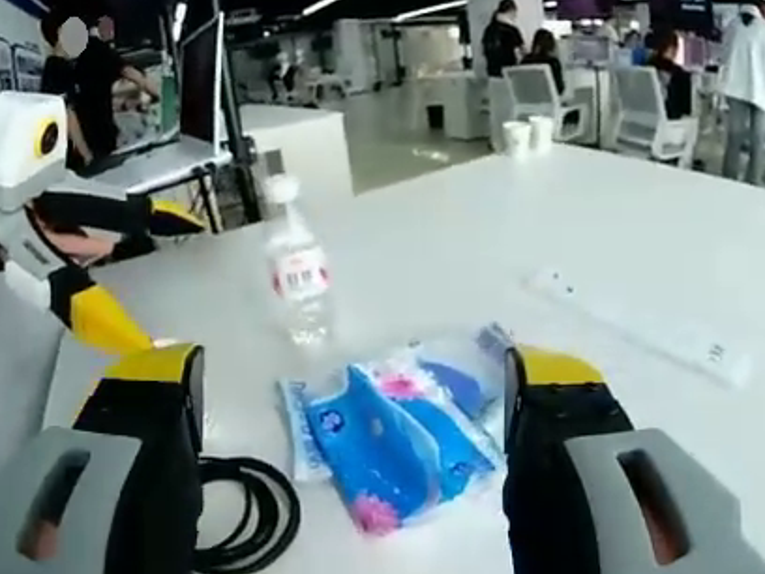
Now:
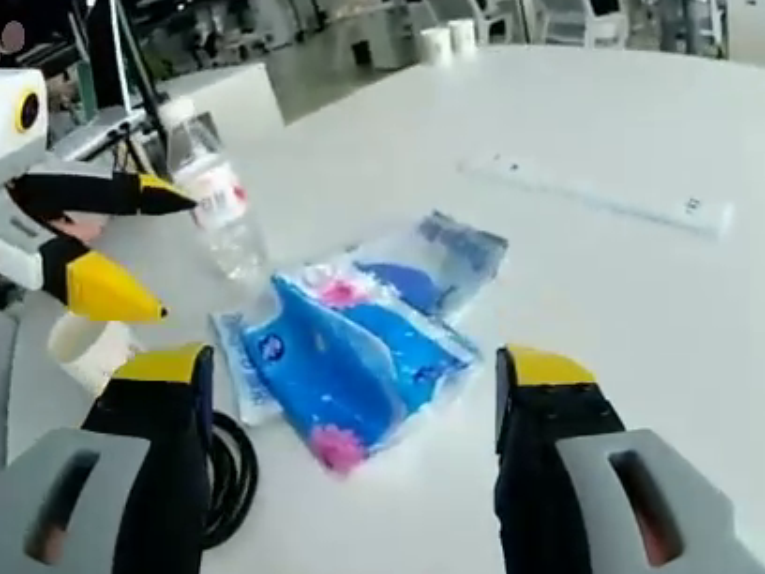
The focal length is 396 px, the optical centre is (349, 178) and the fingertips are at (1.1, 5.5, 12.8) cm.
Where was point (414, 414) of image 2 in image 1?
[449, 501]
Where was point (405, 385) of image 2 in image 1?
[445, 475]
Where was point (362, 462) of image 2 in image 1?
[396, 530]
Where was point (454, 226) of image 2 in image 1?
[507, 340]
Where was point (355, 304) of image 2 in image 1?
[412, 398]
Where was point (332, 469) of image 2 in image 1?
[369, 533]
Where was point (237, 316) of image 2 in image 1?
[301, 384]
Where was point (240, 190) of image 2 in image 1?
[325, 270]
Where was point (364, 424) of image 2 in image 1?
[401, 498]
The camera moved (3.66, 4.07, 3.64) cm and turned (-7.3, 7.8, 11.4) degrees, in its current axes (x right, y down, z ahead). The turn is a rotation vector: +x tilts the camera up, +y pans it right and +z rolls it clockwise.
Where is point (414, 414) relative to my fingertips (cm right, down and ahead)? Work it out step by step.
Same point in image 1: (449, 501)
Lens distortion: too large to triangulate
Depth ≈ 16.6 cm
Right of the camera ≈ 3.2 cm
Down from the camera ≈ 11.5 cm
From the fingertips = (right, down, depth) - fingertips = (3.2, 11.5, 16.6) - (1.1, 5.5, 12.8) = (2.1, 6.0, 3.8) cm
Between the fingers? no
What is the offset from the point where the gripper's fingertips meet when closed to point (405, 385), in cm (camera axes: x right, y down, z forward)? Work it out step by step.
Same point in image 1: (445, 475)
Lens distortion: too large to triangulate
Depth ≈ 18.1 cm
Right of the camera ≈ 2.9 cm
Down from the camera ≈ 10.6 cm
From the fingertips = (right, down, depth) - fingertips = (2.9, 10.6, 18.1) - (1.1, 5.5, 12.8) = (1.8, 5.1, 5.3) cm
Between the fingers? no
